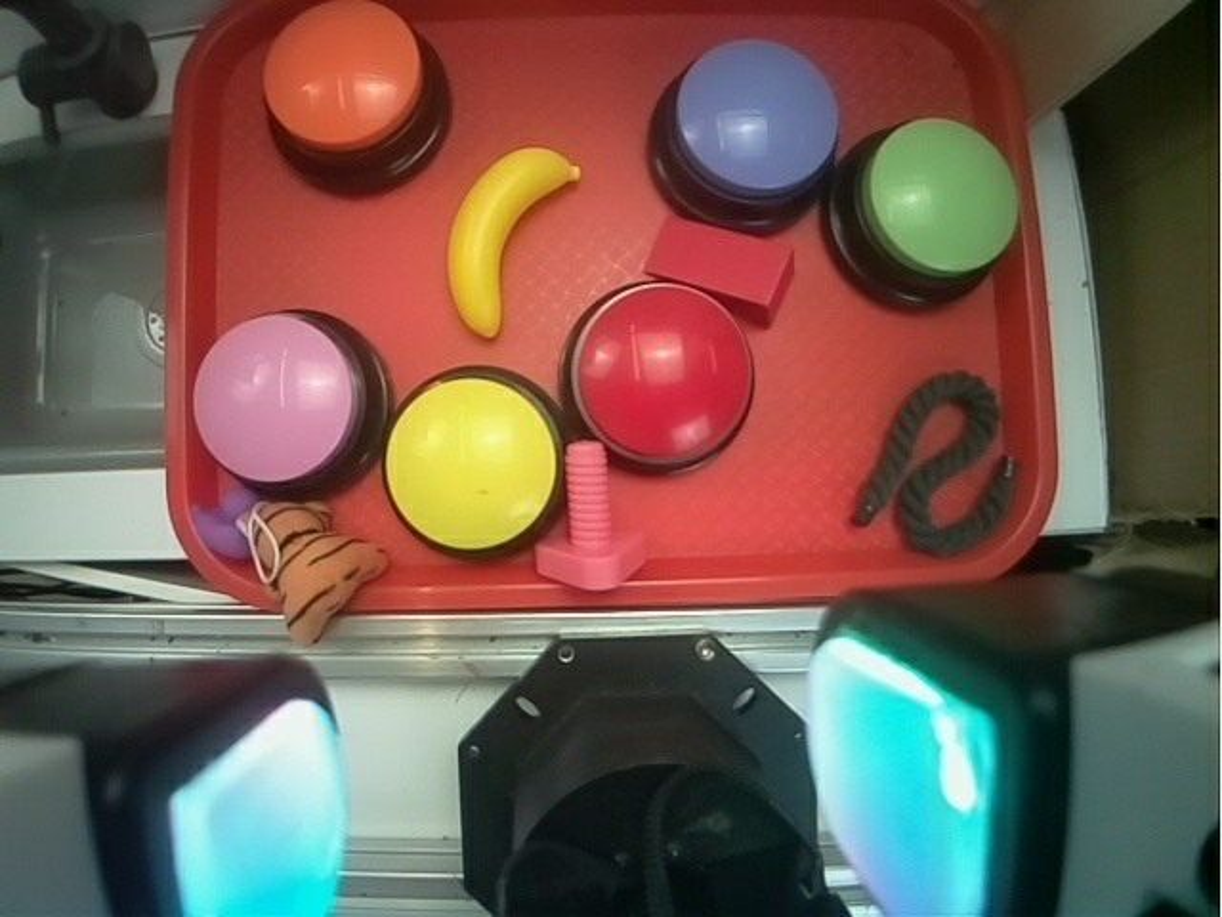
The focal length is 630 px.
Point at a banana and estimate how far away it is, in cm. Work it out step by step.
Location: (493, 234)
Edge pixels: (458, 309), (543, 147)
Apparent size = √((543 - 458)² + (309 - 147)²) = 183 px
Real size ≈ 8.3 cm
Distance = focal length · real size / apparent size = 630 · 8.3 / 183 = 28.6 cm
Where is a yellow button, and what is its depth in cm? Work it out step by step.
Location: (472, 465)
Edge pixels: (384, 462), (562, 462)
Apparent size = 562 - 384 = 178 px
Real size ≈ 7.4 cm
Distance = focal length · real size / apparent size = 630 · 7.4 / 178 = 26.2 cm
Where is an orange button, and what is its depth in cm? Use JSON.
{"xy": [346, 73], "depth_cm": 26.1}
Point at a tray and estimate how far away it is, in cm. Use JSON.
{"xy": [802, 518], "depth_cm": 29.2}
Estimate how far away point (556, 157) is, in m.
0.282
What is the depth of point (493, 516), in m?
0.260
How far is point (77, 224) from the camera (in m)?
0.291
